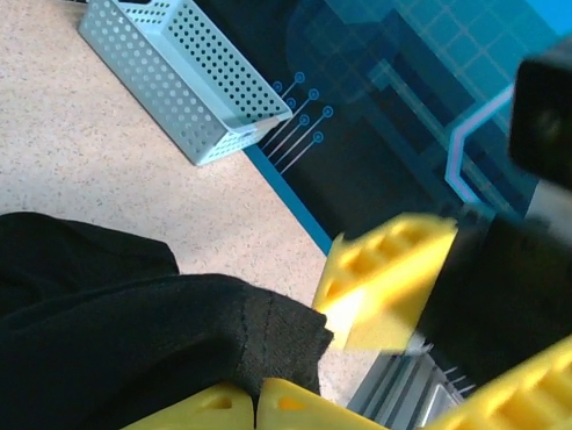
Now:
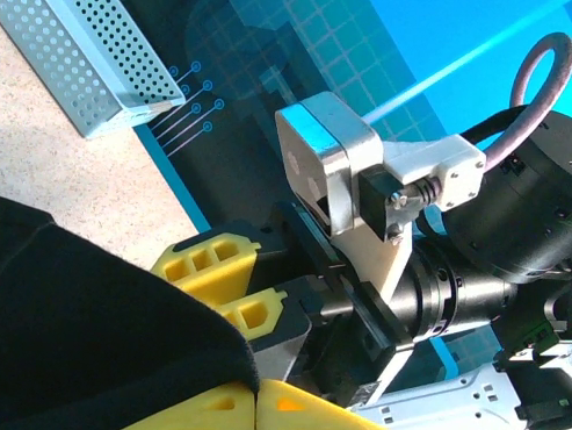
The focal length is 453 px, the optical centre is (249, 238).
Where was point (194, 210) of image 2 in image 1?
[313, 226]
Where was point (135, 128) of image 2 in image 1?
[245, 150]
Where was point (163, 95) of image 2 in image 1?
[269, 113]
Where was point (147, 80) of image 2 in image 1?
[253, 101]
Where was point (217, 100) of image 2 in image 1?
[325, 108]
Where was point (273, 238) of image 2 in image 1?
moved
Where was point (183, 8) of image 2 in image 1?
[281, 21]
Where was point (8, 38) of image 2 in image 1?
[120, 84]
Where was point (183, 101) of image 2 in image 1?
[291, 115]
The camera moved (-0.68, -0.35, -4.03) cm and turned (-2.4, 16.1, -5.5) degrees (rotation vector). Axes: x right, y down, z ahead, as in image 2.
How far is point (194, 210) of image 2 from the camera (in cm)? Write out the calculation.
In image 1: (313, 226)
Lens distortion: small
Without the rotation = (313, 226) rotated by (2.4, -16.1, 5.5) degrees = (187, 207)
Parallax in x = 187 - 194 = -7 px, too small to triangulate
Depth by eye ≈ 80.3 cm
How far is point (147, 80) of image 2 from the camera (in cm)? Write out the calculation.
In image 1: (253, 101)
Lens distortion: small
Without the rotation = (253, 101) rotated by (2.4, -16.1, 5.5) degrees = (137, 70)
Parallax in x = 137 - 147 = -10 px
Pixels from centre = 137 - 249 = -112 px
Depth = (focal length · move right - pixels from centre · move ahead) / parallax = (453 · (-0.68) - (-112) · (-4.03)) / (-10) = (-308.04 - 451.36) / (-10) = -759.4 / (-10) = 75.9 cm
